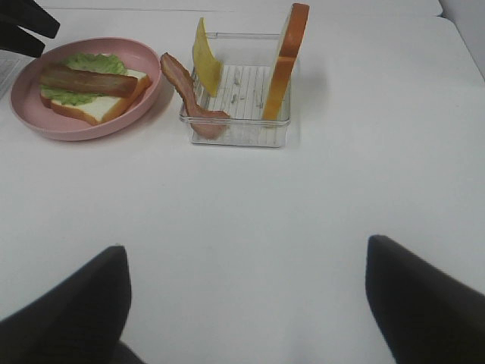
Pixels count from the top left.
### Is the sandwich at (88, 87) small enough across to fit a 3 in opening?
no

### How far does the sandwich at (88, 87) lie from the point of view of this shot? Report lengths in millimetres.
Somewhere near 510 mm.

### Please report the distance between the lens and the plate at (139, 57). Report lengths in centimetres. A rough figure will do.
58 cm or so.

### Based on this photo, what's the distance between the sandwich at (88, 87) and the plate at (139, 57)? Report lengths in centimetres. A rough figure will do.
It comes to 11 cm.

